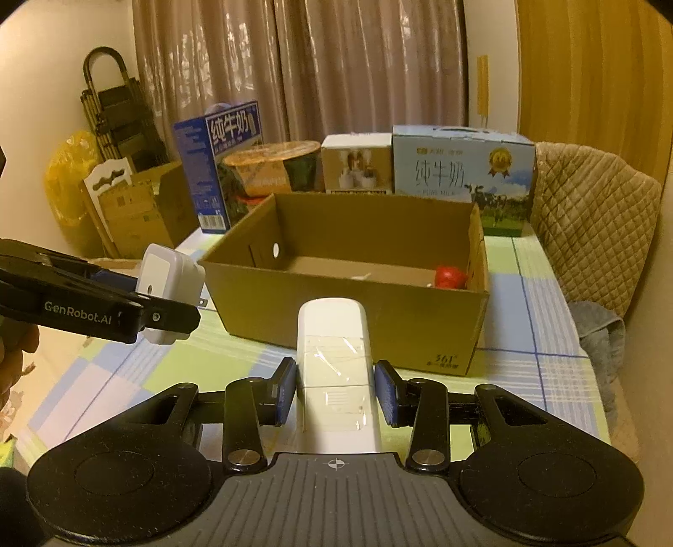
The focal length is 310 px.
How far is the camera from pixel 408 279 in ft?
1.62

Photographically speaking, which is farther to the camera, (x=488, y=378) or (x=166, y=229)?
(x=166, y=229)

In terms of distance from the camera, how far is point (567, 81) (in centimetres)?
43.0

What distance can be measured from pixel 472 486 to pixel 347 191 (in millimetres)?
585

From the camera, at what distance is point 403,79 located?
1.16 meters

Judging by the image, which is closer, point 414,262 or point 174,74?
point 414,262

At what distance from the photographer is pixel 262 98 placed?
1.38 metres

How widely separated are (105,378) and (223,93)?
1615 mm

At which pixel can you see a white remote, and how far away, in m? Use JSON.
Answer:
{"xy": [335, 370], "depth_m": 0.137}

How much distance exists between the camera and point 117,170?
1.26 metres

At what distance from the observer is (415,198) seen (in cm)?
43.8

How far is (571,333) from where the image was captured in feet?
1.18

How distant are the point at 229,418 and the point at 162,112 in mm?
2161

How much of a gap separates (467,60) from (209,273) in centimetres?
138.6

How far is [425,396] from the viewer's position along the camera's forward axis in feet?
0.27

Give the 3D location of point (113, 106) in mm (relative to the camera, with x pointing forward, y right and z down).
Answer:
(1284, -1327, -1105)

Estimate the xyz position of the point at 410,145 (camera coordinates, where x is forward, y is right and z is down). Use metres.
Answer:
(0.499, 0.130, -0.255)
